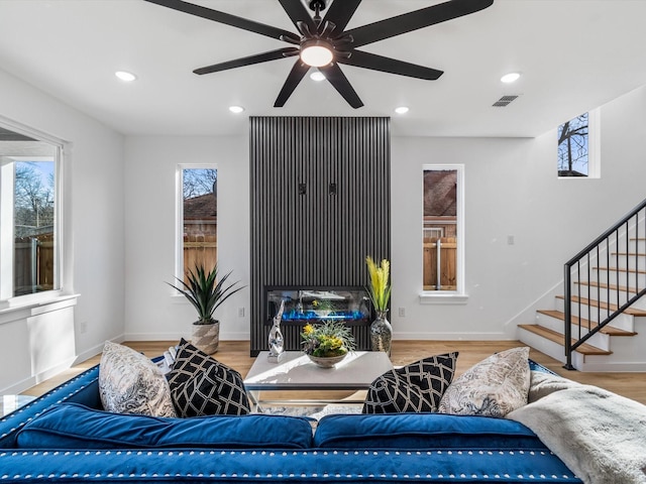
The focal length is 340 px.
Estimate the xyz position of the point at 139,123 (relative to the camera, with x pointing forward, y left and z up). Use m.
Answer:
(3.82, 2.05, 1.33)

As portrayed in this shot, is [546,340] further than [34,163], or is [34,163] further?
[546,340]

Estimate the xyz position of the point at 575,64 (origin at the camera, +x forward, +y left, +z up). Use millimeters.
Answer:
(2529, -1878, 1323)

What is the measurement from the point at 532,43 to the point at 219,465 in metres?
2.87

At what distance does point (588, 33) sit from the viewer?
2162 millimetres

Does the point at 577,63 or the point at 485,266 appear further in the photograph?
the point at 485,266

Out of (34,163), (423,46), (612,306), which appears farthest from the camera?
(612,306)

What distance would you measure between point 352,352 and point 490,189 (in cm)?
295

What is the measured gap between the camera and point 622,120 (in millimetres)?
4207

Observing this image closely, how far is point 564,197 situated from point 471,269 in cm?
148

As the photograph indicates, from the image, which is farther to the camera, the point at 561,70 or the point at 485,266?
the point at 485,266

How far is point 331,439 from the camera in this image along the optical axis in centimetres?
88

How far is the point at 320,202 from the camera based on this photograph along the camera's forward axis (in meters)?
3.77

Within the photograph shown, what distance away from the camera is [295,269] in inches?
148

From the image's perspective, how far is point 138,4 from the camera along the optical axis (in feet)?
6.22

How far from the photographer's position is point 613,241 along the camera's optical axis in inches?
167

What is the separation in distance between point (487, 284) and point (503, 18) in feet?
10.3

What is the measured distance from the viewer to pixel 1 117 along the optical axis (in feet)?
8.81

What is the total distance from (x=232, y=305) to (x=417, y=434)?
3.64 meters

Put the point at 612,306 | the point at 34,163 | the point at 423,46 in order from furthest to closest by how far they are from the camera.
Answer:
1. the point at 612,306
2. the point at 34,163
3. the point at 423,46

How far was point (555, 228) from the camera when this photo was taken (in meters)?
4.30

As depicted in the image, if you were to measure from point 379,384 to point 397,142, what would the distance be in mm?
3618

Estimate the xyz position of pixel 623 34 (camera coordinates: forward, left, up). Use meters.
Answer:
(2.18, -1.92, 1.33)
